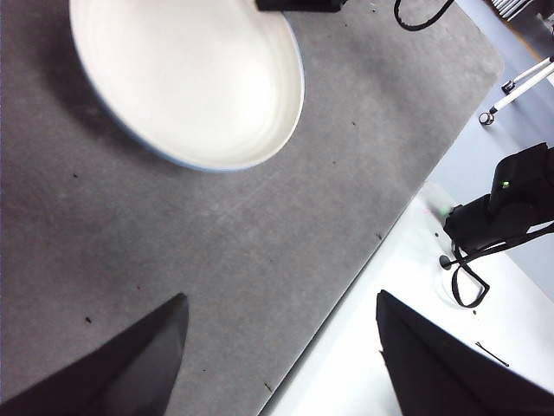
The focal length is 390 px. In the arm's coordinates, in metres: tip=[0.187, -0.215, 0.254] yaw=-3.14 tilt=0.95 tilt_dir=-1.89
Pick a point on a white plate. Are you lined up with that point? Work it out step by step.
White plate: pixel (187, 79)
Spot straight below the gripper: (165, 382)
Gap right in the picture ≈ -0.025 m (measured in the arm's xy plane; from this camera angle, the point appears right of the landing spot)
Gap up in the picture ≈ 0.290 m
Picture right, in the arm's axes = (cos(yaw), sin(yaw)) = (cos(-3.14), sin(-3.14)) = (-1.000, -0.002)
Picture up, in the arm's axes = (-sin(yaw), cos(yaw)) = (0.002, -1.000)
Move = gap right × picture right + gap up × picture up = -0.025 × (-1.000, -0.002) + 0.290 × (0.002, -1.000) = (0.026, -0.290) m
New position = tip + move = (0.187, -0.215) + (0.026, -0.290) = (0.213, -0.505) m
Distance to move = √(0.026² + (-0.290)²) = 0.291 m
Lined up (within 0.02 m)? 0.291 ≥ 0.02, so no
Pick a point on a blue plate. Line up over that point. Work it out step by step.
Blue plate: pixel (206, 167)
Spot straight below the gripper: (165, 382)
Gap right in the picture ≈ 0.004 m
Gap up in the picture ≈ 0.179 m
Picture right, in the arm's axes = (cos(yaw), sin(yaw)) = (cos(-3.14), sin(-3.14)) = (-1.000, -0.002)
Picture up, in the arm's axes = (-sin(yaw), cos(yaw)) = (0.002, -1.000)
Move = gap right × picture right + gap up × picture up = 0.004 × (-1.000, -0.002) + 0.179 × (0.002, -1.000) = (-0.004, -0.179) m
New position = tip + move = (0.187, -0.215) + (-0.004, -0.179) = (0.183, -0.394) m
Distance to move = √((-0.004)² + (-0.179)²) = 0.179 m
Lined up already (within 0.02 m)? 0.179 ≥ 0.02, so no
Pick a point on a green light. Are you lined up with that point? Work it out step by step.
Green light: pixel (505, 185)
Spot straight below the gripper: (165, 382)
Gap right in the picture ≈ 0.352 m
Gap up in the picture ≈ 0.223 m
Picture right, in the arm's axes = (cos(yaw), sin(yaw)) = (cos(-3.14), sin(-3.14)) = (-1.000, -0.002)
Picture up, in the arm's axes = (-sin(yaw), cos(yaw)) = (0.002, -1.000)
Move = gap right × picture right + gap up × picture up = 0.352 × (-1.000, -0.002) + 0.223 × (0.002, -1.000) = (-0.352, -0.224) m
New position = tip + move = (0.187, -0.215) + (-0.352, -0.224) = (-0.165, -0.439) m
Distance to move = √((-0.352)² + (-0.224)²) = 0.417 m
Lined up (within 0.02 m)? 0.417 ≥ 0.02, so no
